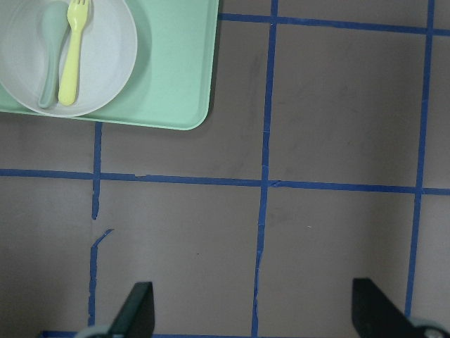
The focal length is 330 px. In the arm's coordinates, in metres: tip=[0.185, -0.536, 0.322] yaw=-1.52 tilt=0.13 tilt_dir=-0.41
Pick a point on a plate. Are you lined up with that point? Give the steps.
Plate: at (108, 54)
Where the gripper would land: (224, 212)
Offset right in the image: about -0.160 m
Offset up in the image: about 0.229 m
Image right, in the arm's axes = (cos(yaw), sin(yaw)) = (cos(-1.52), sin(-1.52)) = (0.051, -0.999)
Image up, in the arm's axes = (-sin(yaw), cos(yaw)) = (0.999, 0.051)
Move = offset right * image right + offset up * image up = -0.160 * (0.051, -0.999) + 0.229 * (0.999, 0.051) = (0.221, 0.172) m
Goal = tip + move = (0.185, -0.536) + (0.221, 0.172) = (0.406, -0.364) m
Length of the move = sqrt(0.221^2 + 0.172^2) = 0.280 m
Lined up (within 0.02 m)? 0.280 >= 0.02, so no
